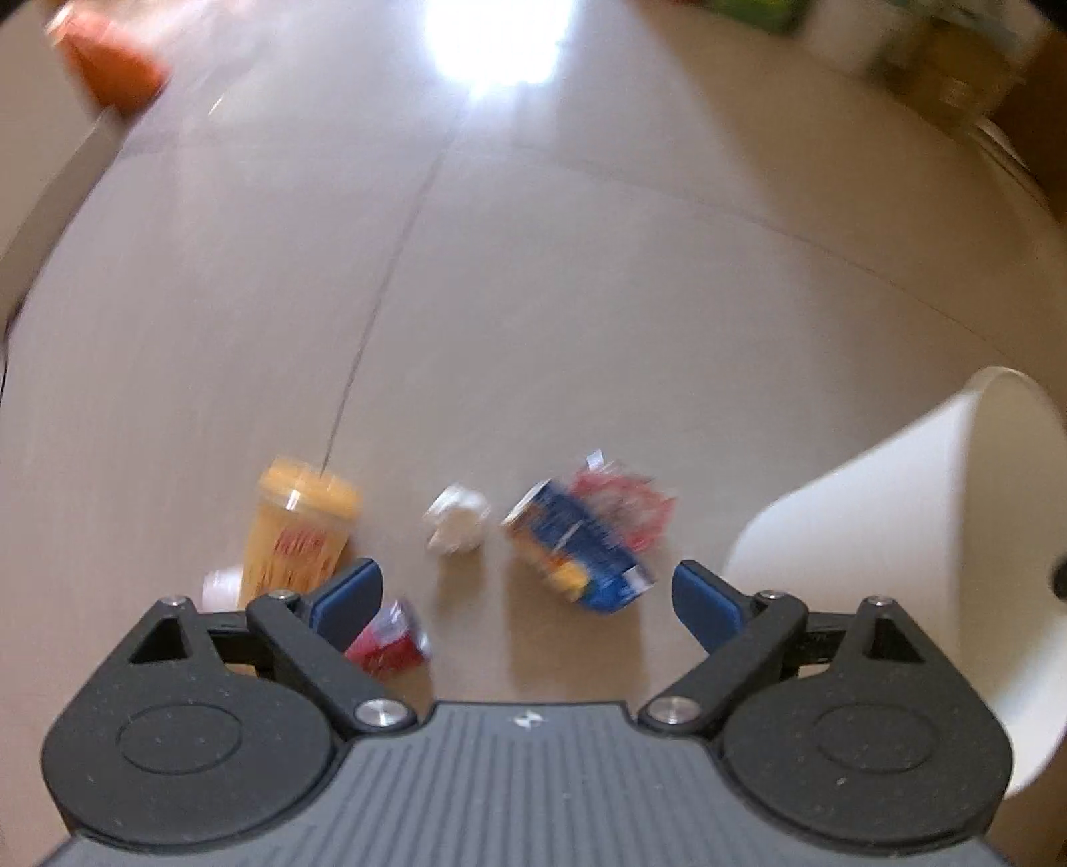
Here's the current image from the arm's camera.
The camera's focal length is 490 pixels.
<question>How far is the white paper ball @ <457, 521> from where the picture was taken? Reply in plain English.</question>
<answer>Maybe 0.361 metres.</answer>
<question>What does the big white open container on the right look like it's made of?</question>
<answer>Smooth plastic</answer>
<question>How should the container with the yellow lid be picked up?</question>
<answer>Gently, around its sides</answer>
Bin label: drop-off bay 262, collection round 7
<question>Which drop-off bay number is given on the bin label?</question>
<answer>The label gives drop-off bay 262.</answer>
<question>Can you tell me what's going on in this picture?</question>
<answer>A gripper is pointed at a pale, shiny floor scattered with small bits of litter, with a white open container lying on its side to the right.</answer>
<question>Edge to edge, how wide is the white paper ball @ <457, 521>? Reply in plain English.</question>
<answer>0.049 metres</answer>
